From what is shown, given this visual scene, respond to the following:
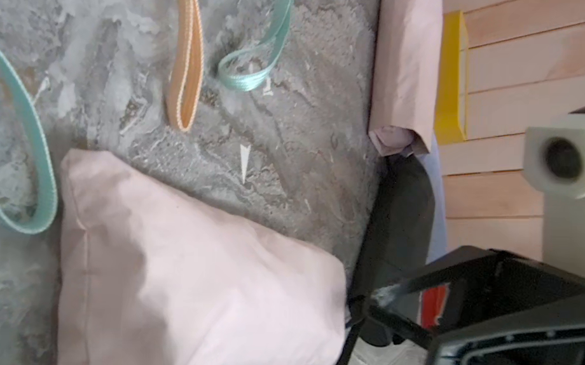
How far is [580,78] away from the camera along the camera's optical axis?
74.0 centimetres

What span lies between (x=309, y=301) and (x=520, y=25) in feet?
2.320

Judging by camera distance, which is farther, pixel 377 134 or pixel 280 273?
pixel 377 134

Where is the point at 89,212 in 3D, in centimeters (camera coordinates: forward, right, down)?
(10.7, -5.5, 0.7)

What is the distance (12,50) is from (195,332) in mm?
91

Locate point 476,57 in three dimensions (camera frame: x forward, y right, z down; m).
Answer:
(0.789, 0.264, -0.174)

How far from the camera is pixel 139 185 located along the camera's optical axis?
116 millimetres

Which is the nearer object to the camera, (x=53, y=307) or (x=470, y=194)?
(x=53, y=307)

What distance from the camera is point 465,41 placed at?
0.671 metres

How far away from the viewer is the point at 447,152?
79.1 centimetres

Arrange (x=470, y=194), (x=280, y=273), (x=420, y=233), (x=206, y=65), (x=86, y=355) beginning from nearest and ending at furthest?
(x=86, y=355) < (x=280, y=273) < (x=206, y=65) < (x=420, y=233) < (x=470, y=194)

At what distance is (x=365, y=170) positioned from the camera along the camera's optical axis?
0.406m

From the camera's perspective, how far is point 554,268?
0.851ft

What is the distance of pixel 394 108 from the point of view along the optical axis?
0.399m

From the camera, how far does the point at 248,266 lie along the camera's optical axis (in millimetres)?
144

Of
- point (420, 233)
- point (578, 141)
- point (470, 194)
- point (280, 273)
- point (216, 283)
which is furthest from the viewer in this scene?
point (470, 194)

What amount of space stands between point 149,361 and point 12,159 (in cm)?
6.6

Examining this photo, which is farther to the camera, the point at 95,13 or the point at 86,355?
the point at 95,13

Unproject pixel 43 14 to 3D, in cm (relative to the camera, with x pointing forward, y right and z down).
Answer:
(11.9, -7.5, -4.8)

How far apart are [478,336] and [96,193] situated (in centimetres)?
17.3

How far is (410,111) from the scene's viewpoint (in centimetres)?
40.0

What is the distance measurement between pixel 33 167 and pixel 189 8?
0.274ft

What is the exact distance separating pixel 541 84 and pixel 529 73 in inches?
0.87
